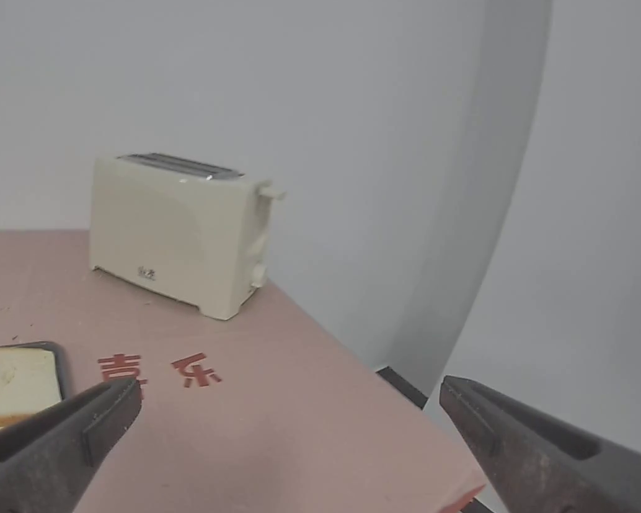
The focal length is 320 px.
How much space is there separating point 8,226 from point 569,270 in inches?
47.02

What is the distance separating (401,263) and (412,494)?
3.158 ft

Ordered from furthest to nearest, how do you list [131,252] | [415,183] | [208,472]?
[415,183]
[131,252]
[208,472]

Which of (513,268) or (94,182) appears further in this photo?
(513,268)

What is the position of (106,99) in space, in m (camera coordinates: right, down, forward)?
(-0.351, -0.255, 0.424)

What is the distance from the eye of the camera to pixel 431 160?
1.020m

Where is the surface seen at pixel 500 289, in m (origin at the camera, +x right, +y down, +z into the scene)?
(0.505, 0.099, 0.852)

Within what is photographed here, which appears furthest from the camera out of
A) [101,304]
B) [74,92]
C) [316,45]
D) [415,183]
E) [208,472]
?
[415,183]

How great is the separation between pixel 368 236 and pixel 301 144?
1.246 feet

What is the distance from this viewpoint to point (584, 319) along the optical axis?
68.4 centimetres

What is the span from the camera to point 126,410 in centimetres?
8.4

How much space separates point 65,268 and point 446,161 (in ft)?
3.684

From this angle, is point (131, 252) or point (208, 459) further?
point (131, 252)

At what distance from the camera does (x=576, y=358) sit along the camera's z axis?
0.697 meters

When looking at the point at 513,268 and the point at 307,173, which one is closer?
the point at 307,173

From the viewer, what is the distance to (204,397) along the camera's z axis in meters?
0.261

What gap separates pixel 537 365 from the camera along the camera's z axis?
775mm

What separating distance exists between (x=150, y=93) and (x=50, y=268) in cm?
33.3

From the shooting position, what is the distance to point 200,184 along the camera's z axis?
328 millimetres

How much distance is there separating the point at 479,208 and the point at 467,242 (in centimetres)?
13.5

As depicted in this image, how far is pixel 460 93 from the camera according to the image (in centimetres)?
99.6

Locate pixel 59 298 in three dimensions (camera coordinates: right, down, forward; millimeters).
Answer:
(-303, 57, 309)

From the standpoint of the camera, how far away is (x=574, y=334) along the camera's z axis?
2.310ft
